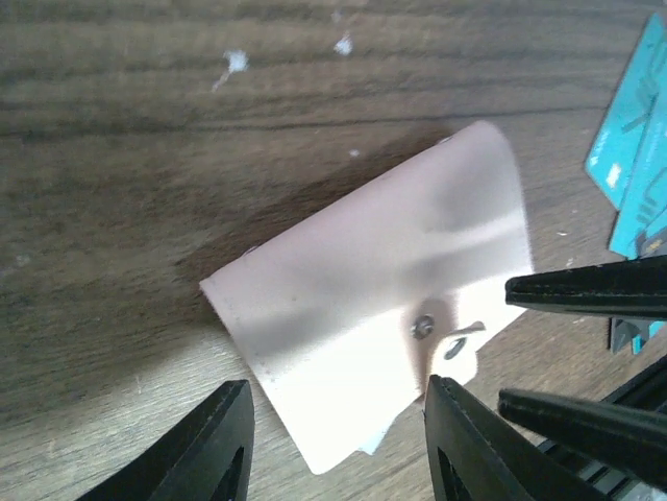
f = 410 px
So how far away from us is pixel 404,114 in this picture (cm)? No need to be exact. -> about 13 cm
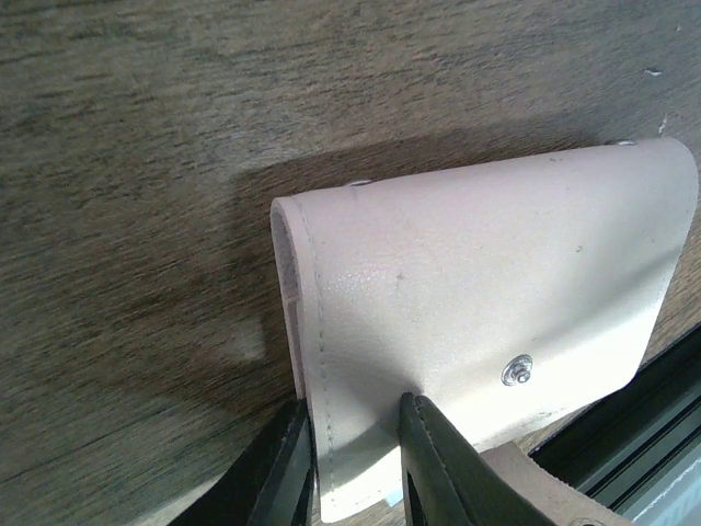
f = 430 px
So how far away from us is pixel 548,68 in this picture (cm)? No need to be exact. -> about 10 cm
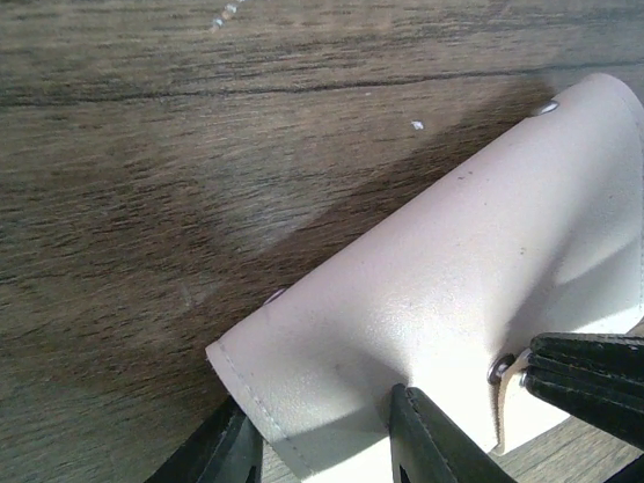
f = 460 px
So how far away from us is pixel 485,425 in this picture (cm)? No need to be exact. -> about 11 cm
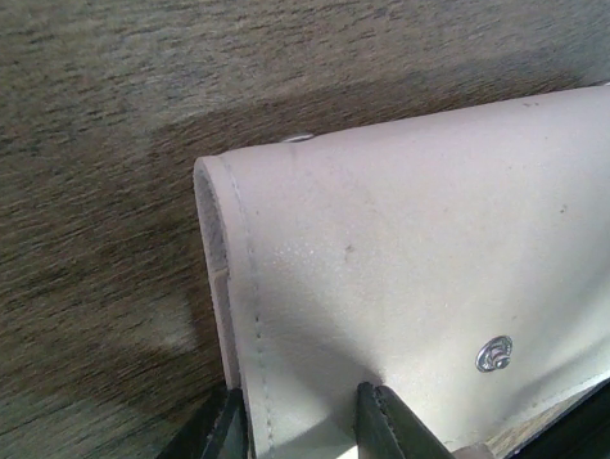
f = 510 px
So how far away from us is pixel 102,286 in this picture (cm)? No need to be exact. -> about 8 cm
